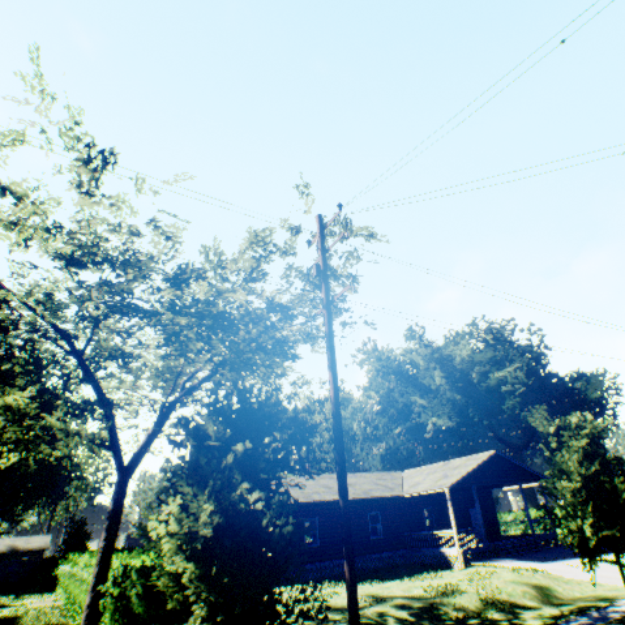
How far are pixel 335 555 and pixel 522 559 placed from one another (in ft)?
37.3

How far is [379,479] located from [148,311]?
28040mm

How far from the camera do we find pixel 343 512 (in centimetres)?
919

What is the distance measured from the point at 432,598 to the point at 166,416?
1305 centimetres

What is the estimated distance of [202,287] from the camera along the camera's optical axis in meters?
14.4

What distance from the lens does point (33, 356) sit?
11596mm

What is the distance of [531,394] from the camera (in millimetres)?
69703

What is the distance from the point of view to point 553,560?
23904 millimetres

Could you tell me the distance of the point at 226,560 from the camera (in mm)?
6729

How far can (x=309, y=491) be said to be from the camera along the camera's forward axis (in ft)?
92.8

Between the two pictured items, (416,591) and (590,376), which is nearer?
(416,591)

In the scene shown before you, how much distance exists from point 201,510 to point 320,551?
2282 cm

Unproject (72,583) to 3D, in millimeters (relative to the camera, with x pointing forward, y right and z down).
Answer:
(24880, -13389, 15330)

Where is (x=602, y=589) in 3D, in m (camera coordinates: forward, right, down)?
(18.00, 12.91, 12.32)

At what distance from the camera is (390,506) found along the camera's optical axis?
3000 cm

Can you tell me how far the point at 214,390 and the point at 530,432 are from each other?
2917 inches

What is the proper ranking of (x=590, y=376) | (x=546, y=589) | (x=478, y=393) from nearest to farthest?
(x=546, y=589) < (x=590, y=376) < (x=478, y=393)

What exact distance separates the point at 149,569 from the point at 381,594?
12638mm

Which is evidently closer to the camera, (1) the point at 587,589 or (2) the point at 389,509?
(1) the point at 587,589

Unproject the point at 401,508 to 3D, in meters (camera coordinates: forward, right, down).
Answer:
(30.36, 6.58, 14.30)

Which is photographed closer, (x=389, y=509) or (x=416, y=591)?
(x=416, y=591)

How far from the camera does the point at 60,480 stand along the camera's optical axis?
7432 centimetres

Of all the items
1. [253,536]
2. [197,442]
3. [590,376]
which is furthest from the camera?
[590,376]
